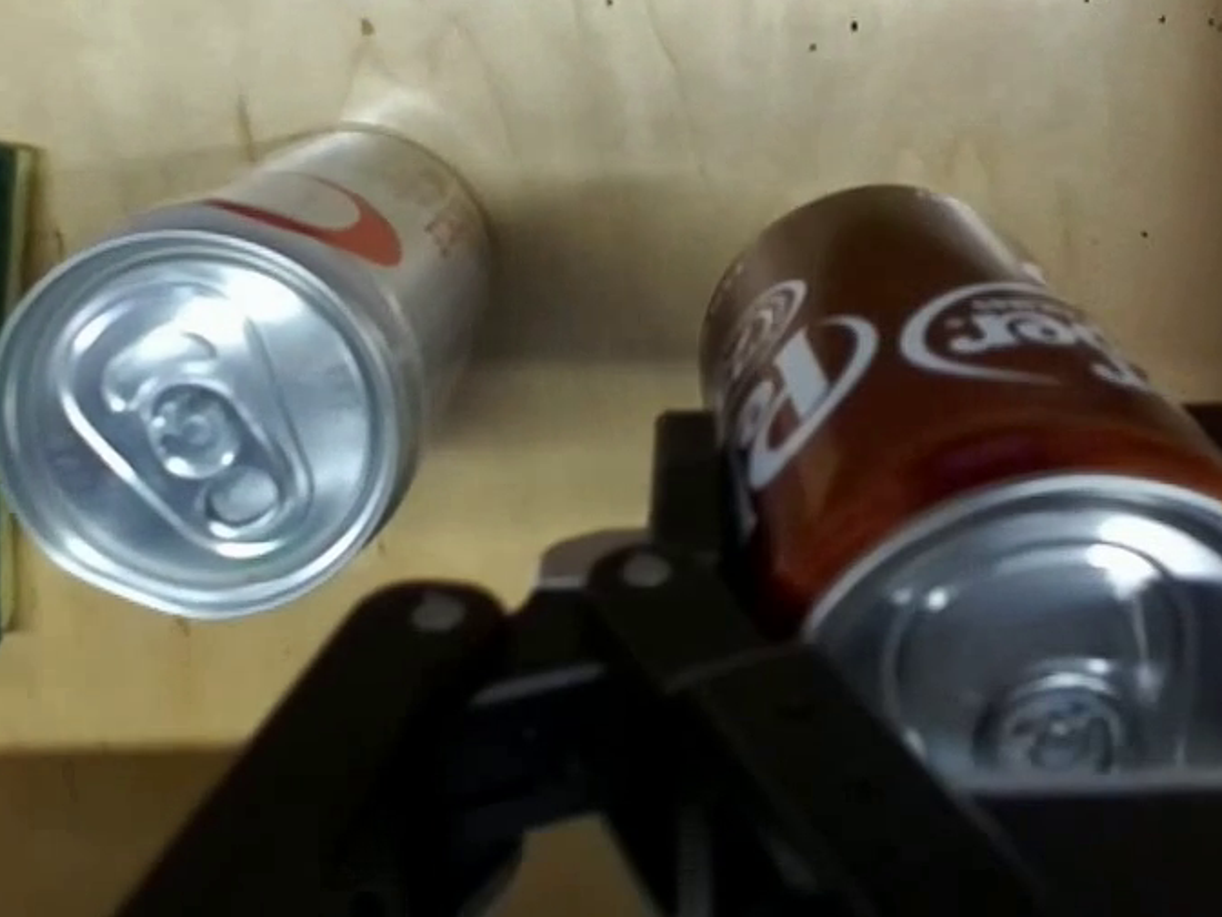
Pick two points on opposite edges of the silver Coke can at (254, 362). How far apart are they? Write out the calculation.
Actual span ≈ 5.3 cm
Edge pixels: (157, 209), (370, 542)
Span in the image = √((370 - 157)² + (542 - 209)²) = 395 px
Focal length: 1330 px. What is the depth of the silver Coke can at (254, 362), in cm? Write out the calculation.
Depth = focal length × actual span / span in the image = 1330 × 5.3 / 395 = 17.8 cm
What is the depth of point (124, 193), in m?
0.280
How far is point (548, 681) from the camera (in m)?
0.116
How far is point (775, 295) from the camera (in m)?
0.175
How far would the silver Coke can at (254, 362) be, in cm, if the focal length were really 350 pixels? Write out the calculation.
Depth = focal length × actual span / span in the image = 350 × 5.3 / 395 = 4.7 cm
